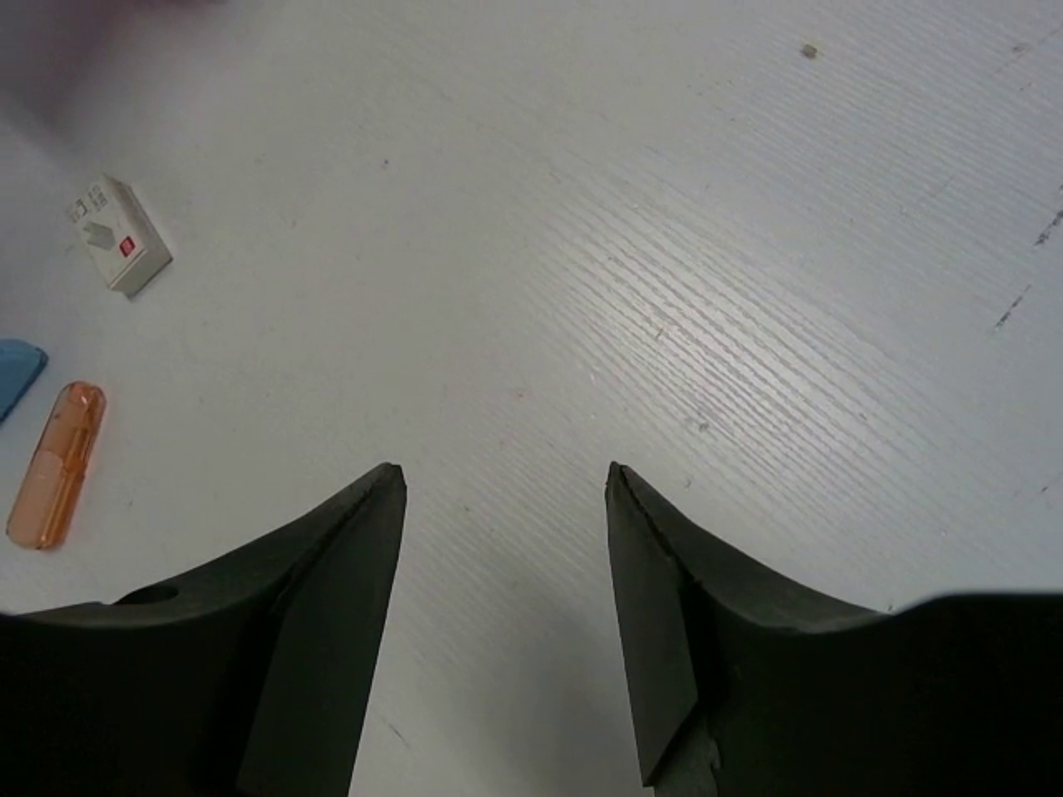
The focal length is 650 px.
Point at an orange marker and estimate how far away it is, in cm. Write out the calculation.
Position in the image: (50, 490)
Edge pixels: (30, 547), (85, 382)
Span in pixels = √((85 − 30)² + (547 − 382)²) = 174 px
Actual span ≈ 8.5 cm
Distance = focal length × actual span / span in pixels = 650 × 8.5 / 174 = 31.8 cm
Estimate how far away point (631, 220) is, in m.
0.271
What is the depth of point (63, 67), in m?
0.365
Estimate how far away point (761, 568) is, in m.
0.088
